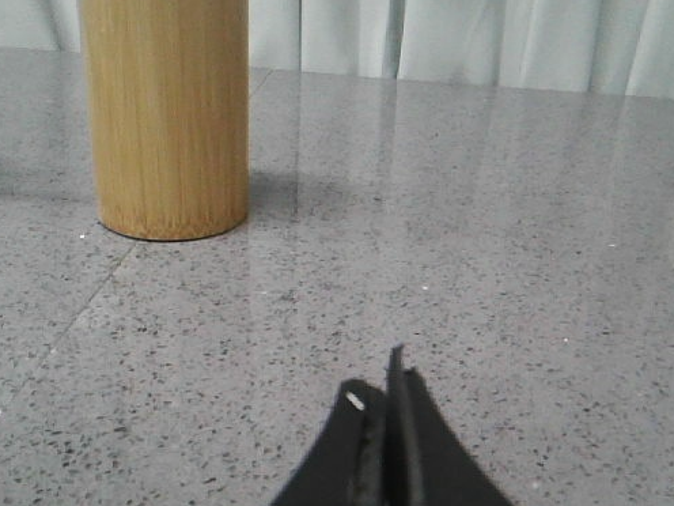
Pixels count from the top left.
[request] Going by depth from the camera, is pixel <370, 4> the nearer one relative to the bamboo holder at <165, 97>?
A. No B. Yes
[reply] A. No
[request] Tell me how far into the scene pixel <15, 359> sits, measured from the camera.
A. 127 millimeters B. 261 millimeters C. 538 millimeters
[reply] B. 261 millimeters
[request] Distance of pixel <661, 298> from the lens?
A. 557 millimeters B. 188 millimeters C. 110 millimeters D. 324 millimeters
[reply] D. 324 millimeters
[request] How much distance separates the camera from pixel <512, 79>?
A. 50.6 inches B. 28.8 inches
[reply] B. 28.8 inches
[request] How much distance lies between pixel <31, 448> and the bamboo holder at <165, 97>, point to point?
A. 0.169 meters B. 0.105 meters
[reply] A. 0.169 meters
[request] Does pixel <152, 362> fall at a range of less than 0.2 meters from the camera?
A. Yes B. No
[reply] B. No
